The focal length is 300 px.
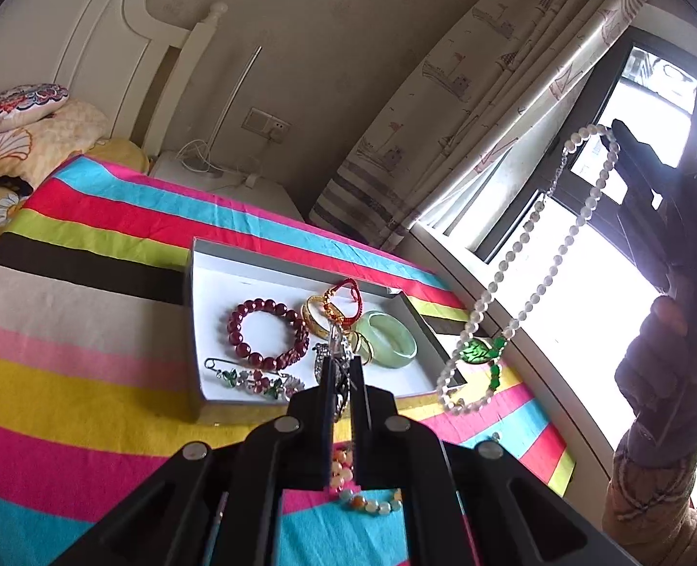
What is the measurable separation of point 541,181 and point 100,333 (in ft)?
4.123

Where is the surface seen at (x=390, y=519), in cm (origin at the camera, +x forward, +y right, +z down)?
(16.2, 3.1, 16.8)

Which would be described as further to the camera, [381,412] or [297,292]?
[297,292]

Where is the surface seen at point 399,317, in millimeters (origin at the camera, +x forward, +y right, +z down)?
(409, 70, 48)

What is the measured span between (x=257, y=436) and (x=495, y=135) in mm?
819

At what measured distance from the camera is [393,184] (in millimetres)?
936

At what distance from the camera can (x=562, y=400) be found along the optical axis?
448 millimetres

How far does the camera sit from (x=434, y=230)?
2.988ft

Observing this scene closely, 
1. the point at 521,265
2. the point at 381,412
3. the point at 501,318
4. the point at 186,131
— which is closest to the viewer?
the point at 381,412

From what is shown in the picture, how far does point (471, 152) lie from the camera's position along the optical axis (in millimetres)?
682

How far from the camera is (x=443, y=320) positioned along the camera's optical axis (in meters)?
0.527

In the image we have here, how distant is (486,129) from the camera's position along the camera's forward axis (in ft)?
2.148

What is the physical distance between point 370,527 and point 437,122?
1.009 meters

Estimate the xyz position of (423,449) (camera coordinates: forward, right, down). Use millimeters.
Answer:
(68, 20, 44)

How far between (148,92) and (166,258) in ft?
2.865

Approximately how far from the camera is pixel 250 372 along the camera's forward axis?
0.645 ft

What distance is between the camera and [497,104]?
0.640 metres

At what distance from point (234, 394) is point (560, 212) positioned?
3.847 feet

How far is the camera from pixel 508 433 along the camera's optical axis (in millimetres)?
336

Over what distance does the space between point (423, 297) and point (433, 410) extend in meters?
0.288

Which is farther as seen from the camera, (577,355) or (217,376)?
(577,355)

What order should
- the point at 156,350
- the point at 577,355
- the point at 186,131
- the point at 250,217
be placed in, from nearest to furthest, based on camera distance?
the point at 156,350
the point at 250,217
the point at 577,355
the point at 186,131

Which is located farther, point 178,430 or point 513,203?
point 513,203
